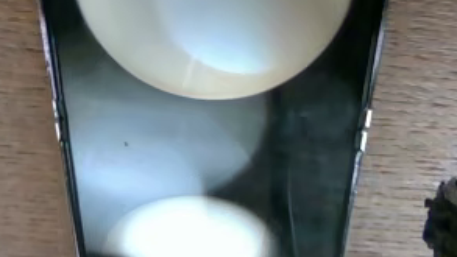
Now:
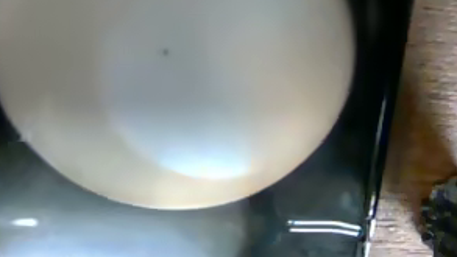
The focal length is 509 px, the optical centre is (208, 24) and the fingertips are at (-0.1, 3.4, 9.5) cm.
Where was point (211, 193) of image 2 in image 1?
[239, 85]
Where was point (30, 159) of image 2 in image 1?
[100, 55]
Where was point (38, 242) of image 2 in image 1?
[101, 125]
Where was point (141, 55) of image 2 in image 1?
out of view
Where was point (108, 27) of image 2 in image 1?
out of view
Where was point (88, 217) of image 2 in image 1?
[141, 104]
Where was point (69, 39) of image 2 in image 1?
out of view
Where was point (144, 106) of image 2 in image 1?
[192, 11]
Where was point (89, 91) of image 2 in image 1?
out of view
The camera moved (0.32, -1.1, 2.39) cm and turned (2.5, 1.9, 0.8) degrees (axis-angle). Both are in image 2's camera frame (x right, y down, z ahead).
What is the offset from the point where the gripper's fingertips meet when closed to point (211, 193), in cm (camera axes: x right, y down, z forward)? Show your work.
Same point in image 1: (239, 85)
Lens distortion: small
With the camera's turn undone = (239, 85) rotated by (-2.5, -1.9, -0.8) degrees = (223, 107)
Disparity in y = 107 - 193 = -86 px
Pixels from centre = 107 - 24 = 83 px
Depth = (focal length * move down - pixels from centre * move ahead) / disparity = (509 * (-1.1) - 83 * 2.39) / (-86) = (-559.9 - 198.37) / (-86) = -758.27 / (-86) = 8.8 cm
Right of the camera = (x - centre x) * depth / focal length = (211 - 208) * 8.8 / 509 = 0.1 cm
Down from the camera = (y - centre y) * depth / focal length = (193 - 24) * 8.8 / 509 = 2.9 cm
Offset = (right, down, depth) - fingertips = (0.1, 2.9, 8.8) - (-0.1, 3.4, 9.5) = (0.2, -0.5, -0.7) cm
If I closed now, would that point be between the fingertips? yes
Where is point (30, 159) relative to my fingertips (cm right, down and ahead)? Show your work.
Same point in image 1: (100, 55)
Lens distortion: small
With the camera's turn undone = (100, 55) rotated by (-2.5, -1.9, -0.8) degrees = (82, 79)
Disparity in y = 79 - 159 = -80 px
Pixels from centre = 79 - 24 = 55 px
Depth = (focal length * move down - pixels from centre * move ahead) / disparity = (509 * (-1.1) - 55 * 2.39) / (-80) = (-559.9 - 131.45) / (-80) = -691.35 / (-80) = 8.6 cm
Right of the camera = (x - centre x) * depth / focal length = (30 - 208) * 8.6 / 509 = -3.0 cm
Down from the camera = (y - centre y) * depth / focal length = (159 - 24) * 8.6 / 509 = 2.3 cm
Offset = (right, down, depth) - fingertips = (-3.0, 2.3, 8.6) - (-0.1, 3.4, 9.5) = (-2.9, -1.1, -0.9) cm
If I closed now, would that point be between the fingertips? maybe
